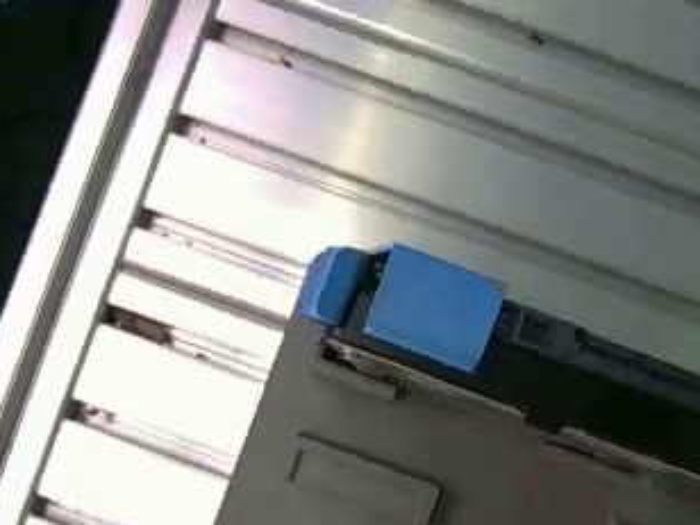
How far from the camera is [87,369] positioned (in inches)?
13.94

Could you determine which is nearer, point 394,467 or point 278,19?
point 394,467

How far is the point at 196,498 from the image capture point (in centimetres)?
34.6

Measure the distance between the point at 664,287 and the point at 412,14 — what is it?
5.78 inches

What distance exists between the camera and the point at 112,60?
371mm

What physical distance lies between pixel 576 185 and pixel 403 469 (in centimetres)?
13.0

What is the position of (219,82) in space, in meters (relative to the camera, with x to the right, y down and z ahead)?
(-0.051, -0.070, 0.370)

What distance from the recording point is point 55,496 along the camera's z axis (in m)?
0.348

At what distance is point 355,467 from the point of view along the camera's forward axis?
32.6 cm

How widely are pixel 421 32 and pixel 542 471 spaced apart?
0.586ft

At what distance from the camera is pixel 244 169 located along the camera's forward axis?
1.194 ft

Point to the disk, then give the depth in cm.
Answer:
(553, 376), 19.4 cm

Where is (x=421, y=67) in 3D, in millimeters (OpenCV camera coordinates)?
(29, -76, 368)

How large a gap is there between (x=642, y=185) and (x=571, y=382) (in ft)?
0.615

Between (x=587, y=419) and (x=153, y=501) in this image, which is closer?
(x=587, y=419)

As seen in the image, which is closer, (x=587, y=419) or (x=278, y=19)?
(x=587, y=419)

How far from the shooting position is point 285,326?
14.10 inches

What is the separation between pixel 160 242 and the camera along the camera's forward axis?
361 mm
